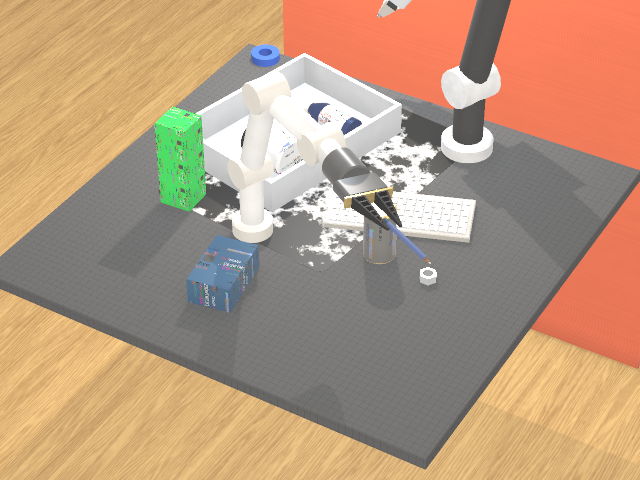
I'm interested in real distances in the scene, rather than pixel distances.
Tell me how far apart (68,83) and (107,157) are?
1.378ft

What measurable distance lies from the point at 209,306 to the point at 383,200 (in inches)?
17.81

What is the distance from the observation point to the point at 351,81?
12.171 ft

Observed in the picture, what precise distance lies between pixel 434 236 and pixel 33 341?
4.282ft

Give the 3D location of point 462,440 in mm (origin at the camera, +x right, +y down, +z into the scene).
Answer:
(339, 477, 3949)

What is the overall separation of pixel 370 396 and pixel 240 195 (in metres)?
0.544

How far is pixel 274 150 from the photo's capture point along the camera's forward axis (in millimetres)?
3506

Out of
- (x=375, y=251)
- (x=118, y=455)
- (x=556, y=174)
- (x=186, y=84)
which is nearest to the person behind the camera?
(x=375, y=251)

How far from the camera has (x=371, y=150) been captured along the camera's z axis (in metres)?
3.631

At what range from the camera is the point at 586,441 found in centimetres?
394.5

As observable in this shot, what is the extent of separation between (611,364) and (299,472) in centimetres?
85.7

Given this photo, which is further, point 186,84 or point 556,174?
point 186,84

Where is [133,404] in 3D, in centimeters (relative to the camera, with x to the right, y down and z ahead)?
(-45.5, 40.1, 404.8)

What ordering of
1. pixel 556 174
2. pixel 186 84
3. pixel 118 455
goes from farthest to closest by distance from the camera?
pixel 186 84 → pixel 118 455 → pixel 556 174

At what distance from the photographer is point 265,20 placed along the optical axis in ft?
17.799

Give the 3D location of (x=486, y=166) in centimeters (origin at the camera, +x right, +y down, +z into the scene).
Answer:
(35.9, -15.9, 358.5)

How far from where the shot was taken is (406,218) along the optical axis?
3418 mm

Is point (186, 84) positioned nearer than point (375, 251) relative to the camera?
No

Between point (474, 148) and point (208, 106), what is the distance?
1.927 feet

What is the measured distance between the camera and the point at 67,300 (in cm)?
324.9

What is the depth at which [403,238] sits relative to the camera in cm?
289.8

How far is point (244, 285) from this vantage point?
326.1cm

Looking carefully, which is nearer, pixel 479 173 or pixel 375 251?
pixel 375 251
